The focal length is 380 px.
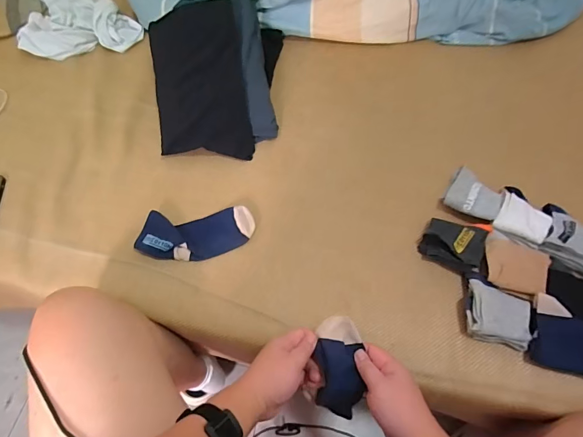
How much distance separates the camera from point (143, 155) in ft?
2.487

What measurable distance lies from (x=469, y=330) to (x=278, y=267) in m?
0.307

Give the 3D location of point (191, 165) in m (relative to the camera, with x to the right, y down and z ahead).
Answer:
(-0.206, -0.108, 0.751)

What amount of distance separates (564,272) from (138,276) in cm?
68.4

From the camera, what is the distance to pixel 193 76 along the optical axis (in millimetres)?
742

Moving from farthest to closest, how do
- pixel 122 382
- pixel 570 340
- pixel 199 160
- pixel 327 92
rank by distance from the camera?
pixel 327 92 → pixel 199 160 → pixel 570 340 → pixel 122 382

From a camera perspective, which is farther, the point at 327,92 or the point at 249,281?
the point at 327,92

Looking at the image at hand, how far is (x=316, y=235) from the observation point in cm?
68.7

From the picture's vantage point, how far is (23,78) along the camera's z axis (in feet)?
2.822

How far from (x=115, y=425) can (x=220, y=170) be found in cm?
47.7

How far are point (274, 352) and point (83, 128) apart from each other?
0.631m

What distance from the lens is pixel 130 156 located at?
754mm

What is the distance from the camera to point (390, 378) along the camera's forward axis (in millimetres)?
471

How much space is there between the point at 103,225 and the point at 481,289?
2.127 feet

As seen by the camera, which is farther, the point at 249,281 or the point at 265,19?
the point at 265,19

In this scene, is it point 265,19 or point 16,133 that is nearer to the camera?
point 16,133

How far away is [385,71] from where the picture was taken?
0.893 meters

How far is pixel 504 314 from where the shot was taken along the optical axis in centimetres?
58.9

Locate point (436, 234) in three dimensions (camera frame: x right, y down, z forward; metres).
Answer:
(0.233, 0.026, 0.636)

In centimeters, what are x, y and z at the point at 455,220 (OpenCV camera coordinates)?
(28.3, 0.4, 68.4)

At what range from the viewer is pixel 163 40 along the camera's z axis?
0.760m

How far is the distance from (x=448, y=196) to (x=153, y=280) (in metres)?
0.531

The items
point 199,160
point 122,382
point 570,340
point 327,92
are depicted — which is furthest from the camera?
point 327,92
